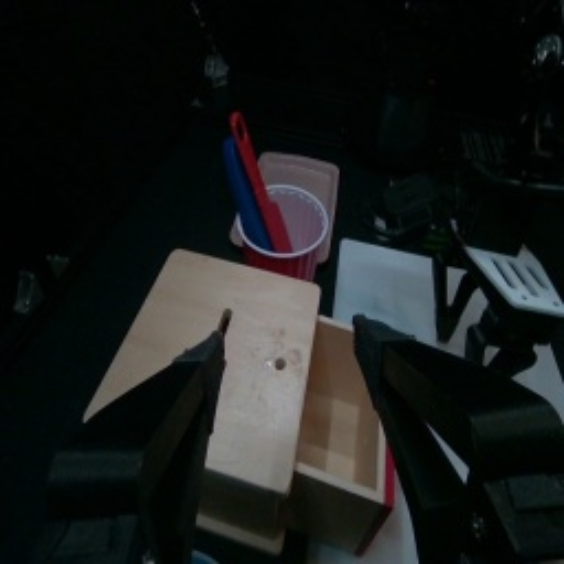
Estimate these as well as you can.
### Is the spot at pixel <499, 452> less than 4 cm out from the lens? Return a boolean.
False

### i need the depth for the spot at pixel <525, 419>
7.3 cm

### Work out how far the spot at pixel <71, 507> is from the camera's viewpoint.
6.9 cm

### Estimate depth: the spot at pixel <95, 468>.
7.0 cm

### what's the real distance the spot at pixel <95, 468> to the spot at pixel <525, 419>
9.0 cm

